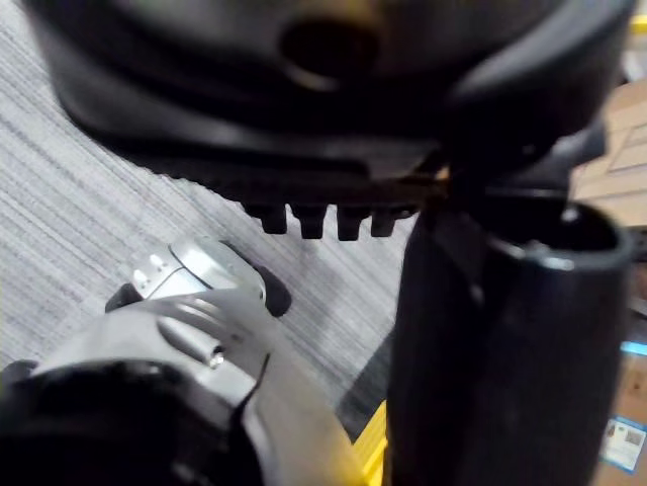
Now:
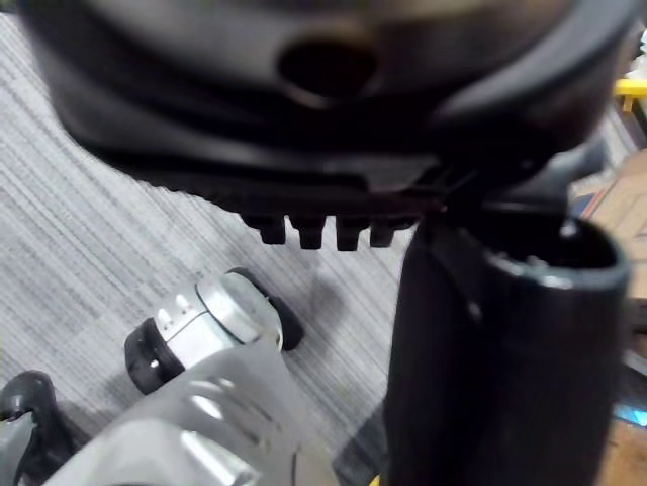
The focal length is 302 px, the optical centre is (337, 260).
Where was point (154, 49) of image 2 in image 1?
on the gripper
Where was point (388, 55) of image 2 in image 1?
on the gripper
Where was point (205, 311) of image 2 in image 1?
[181, 267]
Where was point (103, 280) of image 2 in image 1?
[81, 265]
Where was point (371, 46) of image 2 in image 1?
on the gripper
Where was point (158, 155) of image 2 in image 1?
on the gripper
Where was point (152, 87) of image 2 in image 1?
on the gripper
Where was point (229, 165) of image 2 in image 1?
on the gripper
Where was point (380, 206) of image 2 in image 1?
on the gripper
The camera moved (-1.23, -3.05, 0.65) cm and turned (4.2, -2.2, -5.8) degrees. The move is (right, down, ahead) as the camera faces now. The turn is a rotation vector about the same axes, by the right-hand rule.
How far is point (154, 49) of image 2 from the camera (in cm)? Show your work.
Same point in image 1: it moves with the camera, so can't triangulate
Depth by eye ≈ 4.0 cm
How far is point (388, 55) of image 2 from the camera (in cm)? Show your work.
Same point in image 1: it moves with the camera, so can't triangulate
Depth by eye ≈ 4.1 cm
